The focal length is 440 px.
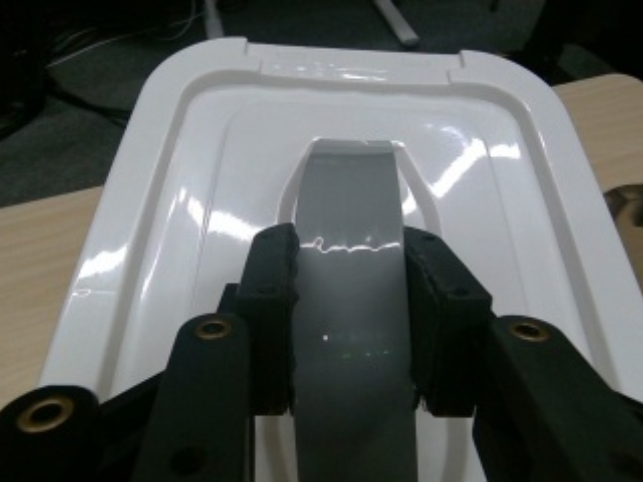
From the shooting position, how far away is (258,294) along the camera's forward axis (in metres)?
0.077

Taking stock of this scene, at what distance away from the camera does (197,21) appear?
1.807 metres

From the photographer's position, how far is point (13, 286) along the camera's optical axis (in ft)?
1.094

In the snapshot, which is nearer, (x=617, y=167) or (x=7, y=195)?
(x=617, y=167)

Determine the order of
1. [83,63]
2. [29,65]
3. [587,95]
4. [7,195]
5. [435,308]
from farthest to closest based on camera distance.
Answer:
[83,63] > [29,65] > [7,195] > [587,95] > [435,308]

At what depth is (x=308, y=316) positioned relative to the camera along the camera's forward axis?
91mm

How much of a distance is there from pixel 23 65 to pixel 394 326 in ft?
5.594

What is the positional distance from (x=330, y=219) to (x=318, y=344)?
0.103 feet

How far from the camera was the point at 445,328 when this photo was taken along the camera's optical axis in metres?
0.078

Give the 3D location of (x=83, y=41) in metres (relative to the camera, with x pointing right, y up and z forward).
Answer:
(-0.958, 0.804, 1.699)

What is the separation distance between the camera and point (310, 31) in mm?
1794

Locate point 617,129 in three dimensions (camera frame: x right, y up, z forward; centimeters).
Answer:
(31.6, 11.9, 47.3)

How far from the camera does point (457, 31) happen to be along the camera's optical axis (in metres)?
1.790

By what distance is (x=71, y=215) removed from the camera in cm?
37.8

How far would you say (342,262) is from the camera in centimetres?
9.6

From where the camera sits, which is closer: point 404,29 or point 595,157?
point 595,157

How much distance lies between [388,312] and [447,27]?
199.6 cm

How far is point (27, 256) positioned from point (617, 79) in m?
0.661

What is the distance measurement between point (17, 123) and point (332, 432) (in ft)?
5.562

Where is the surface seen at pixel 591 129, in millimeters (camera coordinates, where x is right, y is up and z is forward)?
(288, 119, 472)

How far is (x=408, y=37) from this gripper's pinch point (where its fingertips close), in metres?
1.793

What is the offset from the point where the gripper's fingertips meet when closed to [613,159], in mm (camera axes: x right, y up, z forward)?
(286, 88, 331)

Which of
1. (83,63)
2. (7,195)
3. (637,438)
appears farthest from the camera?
(83,63)

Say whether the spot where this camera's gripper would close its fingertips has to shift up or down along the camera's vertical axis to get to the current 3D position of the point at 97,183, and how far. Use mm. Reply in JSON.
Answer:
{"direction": "up", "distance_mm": 174}

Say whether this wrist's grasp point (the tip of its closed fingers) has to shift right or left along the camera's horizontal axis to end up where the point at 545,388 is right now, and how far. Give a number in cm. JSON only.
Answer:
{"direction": "right", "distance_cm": 2.4}

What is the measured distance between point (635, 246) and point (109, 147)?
1.414 m

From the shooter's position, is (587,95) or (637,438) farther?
(587,95)
